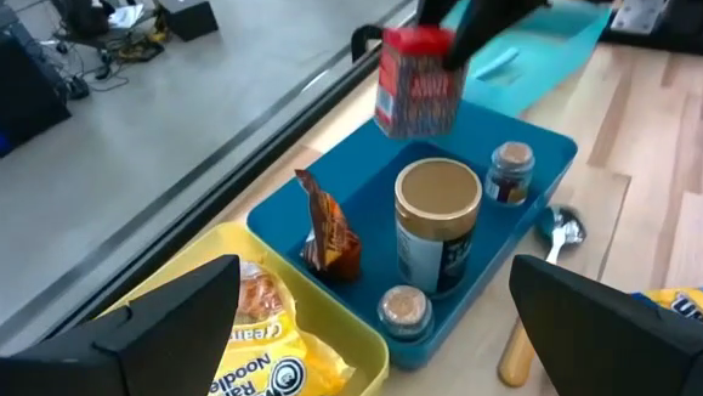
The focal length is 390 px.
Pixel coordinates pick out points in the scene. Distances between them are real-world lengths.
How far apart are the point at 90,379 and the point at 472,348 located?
301 mm

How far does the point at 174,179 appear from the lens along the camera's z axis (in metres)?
1.957

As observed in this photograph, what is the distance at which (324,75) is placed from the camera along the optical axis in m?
2.467

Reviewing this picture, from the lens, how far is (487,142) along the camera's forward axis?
42.4 cm

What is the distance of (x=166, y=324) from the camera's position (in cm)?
6.9

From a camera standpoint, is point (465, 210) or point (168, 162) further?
point (168, 162)

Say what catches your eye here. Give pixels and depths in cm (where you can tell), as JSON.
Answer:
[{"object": "orange snack packet", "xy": [330, 237]}, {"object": "tan-lidded can", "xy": [437, 215], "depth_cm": 25.7}]

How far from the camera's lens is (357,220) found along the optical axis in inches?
16.07

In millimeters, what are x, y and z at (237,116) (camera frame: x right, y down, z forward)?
(-667, -477, 2284)

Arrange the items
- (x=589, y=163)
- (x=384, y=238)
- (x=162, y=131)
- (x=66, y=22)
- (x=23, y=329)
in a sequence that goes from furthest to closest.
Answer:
(x=66, y=22) → (x=162, y=131) → (x=23, y=329) → (x=589, y=163) → (x=384, y=238)

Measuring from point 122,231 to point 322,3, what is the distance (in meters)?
2.491

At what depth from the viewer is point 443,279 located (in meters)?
0.309

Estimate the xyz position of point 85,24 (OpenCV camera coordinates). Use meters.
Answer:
(-1.968, -1.280, 2.851)

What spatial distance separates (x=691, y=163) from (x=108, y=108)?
290.9cm

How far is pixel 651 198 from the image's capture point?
38.6cm

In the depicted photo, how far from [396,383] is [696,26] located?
2.041 ft

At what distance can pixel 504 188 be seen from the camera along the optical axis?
38.0 centimetres

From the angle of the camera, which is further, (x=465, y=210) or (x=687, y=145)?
(x=687, y=145)
